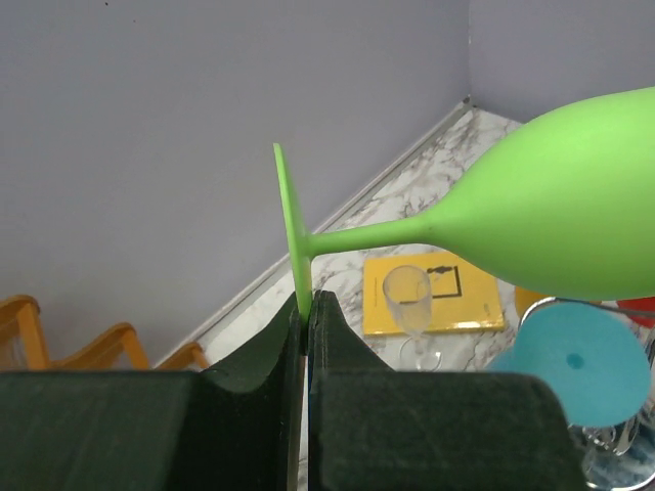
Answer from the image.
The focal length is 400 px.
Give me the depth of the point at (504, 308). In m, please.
roughly 0.627 metres
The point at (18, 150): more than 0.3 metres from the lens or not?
yes
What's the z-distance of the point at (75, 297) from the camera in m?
roughly 0.562 metres
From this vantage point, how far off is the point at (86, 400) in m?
roughly 0.032 metres
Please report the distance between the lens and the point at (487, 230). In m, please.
roughly 0.139 metres
